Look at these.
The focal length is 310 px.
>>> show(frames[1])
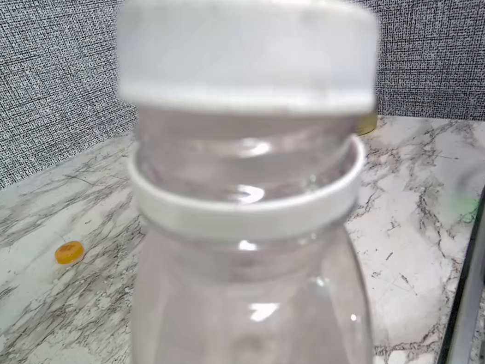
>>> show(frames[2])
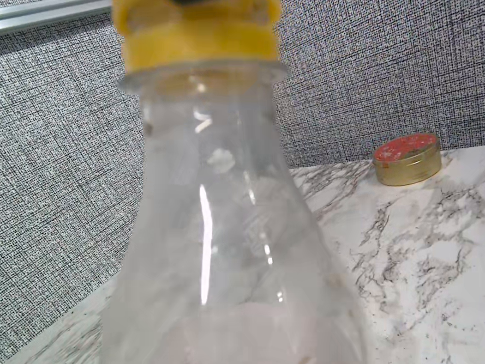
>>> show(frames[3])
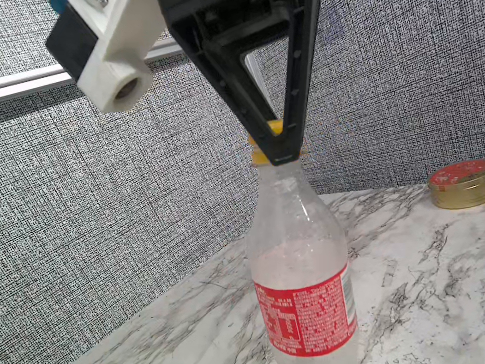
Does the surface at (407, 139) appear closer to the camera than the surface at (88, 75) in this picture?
No
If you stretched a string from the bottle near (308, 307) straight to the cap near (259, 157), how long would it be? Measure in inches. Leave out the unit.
3.2
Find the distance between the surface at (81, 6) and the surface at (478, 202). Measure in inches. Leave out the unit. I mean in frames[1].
30.6
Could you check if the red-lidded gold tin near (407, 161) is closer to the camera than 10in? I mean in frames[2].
No
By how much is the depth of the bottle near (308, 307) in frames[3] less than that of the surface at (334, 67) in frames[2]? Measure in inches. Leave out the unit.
18.6
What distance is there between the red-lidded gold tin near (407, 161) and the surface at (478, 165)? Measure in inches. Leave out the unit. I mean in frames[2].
3.6
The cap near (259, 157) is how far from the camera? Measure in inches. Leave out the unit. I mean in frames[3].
6.9
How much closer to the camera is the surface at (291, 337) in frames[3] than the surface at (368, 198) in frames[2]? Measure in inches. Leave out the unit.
12.0
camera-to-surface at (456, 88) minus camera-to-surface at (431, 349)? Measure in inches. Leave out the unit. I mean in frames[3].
11.6
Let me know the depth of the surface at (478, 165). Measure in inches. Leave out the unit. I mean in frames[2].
16.9
